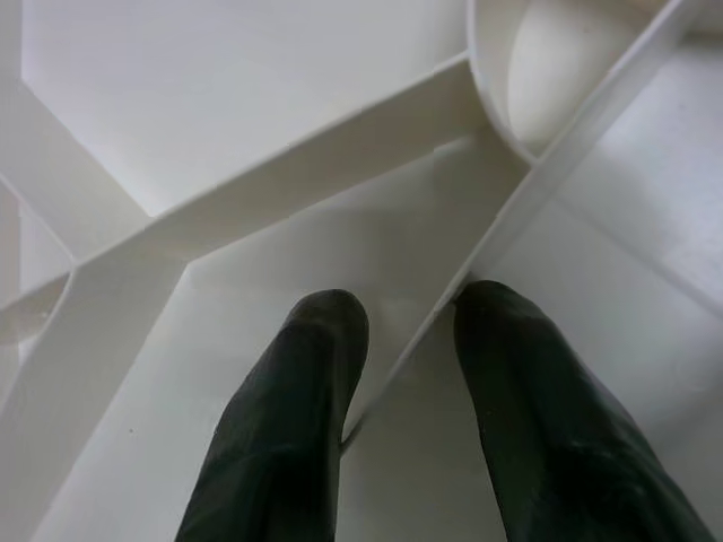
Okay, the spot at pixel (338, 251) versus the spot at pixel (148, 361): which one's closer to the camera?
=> the spot at pixel (338, 251)
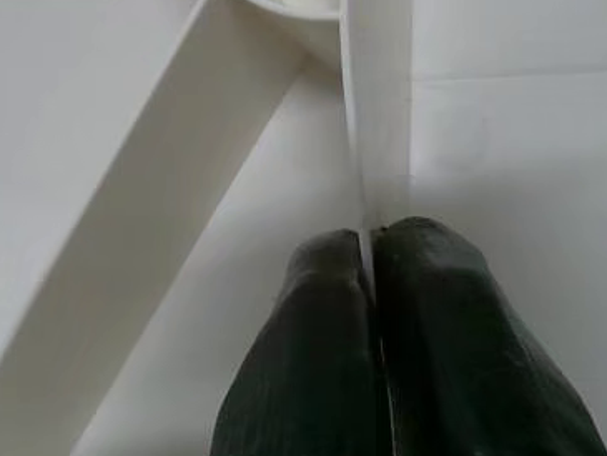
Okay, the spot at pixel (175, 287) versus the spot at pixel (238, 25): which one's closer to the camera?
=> the spot at pixel (238, 25)
